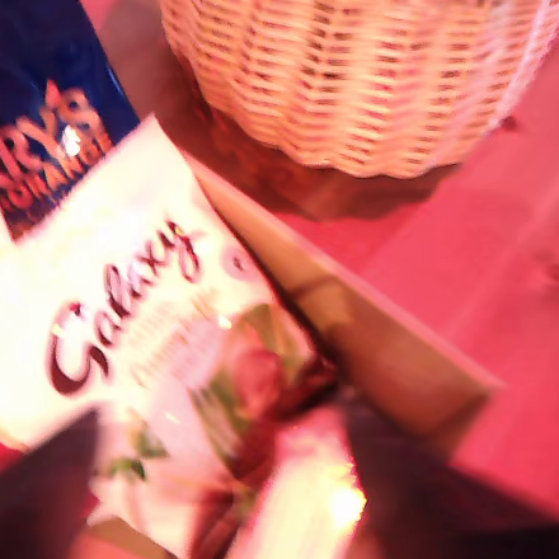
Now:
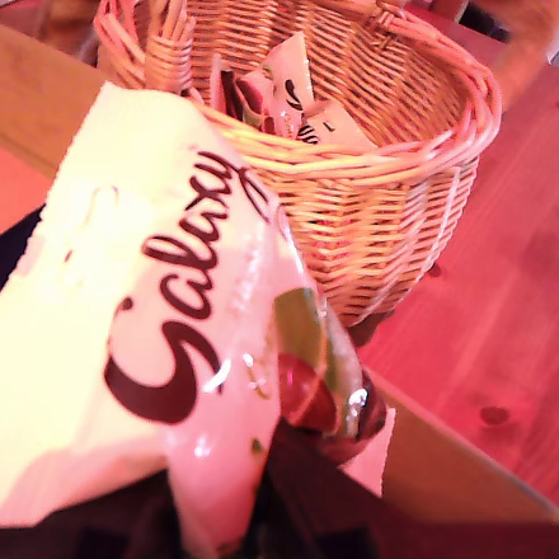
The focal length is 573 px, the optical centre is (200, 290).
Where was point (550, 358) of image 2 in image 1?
out of view
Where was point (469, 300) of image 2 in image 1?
[546, 157]
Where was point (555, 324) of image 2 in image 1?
out of view
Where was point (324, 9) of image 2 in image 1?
out of view
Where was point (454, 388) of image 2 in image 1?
[520, 245]
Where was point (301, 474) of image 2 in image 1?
on the gripper
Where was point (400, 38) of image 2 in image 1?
out of view
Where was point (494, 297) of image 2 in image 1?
out of view
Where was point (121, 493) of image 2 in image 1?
on the gripper
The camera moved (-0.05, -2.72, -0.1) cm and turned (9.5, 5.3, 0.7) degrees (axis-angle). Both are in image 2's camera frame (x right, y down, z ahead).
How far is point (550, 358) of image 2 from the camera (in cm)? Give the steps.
In image 1: out of view, so can't triangulate
Estimated depth ≈ 33.2 cm
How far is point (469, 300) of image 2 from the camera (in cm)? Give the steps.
In image 1: (546, 157)
Lens distortion: small
Without the rotation = (546, 157) rotated by (-9.5, -5.3, -0.7) degrees = (469, 255)
Shift in y = 255 − 300 = -45 px
Pixels from centre = 255 − 290 = -35 px
Depth = (focal length × move down − pixels from centre × move ahead) ÷ shift = (573 × (-2.72) − (-35) × (-0.1)) ÷ (-45) = (-1558.56 − 3.5) ÷ (-45) = -1562.06 ÷ (-45) = 34.7 cm
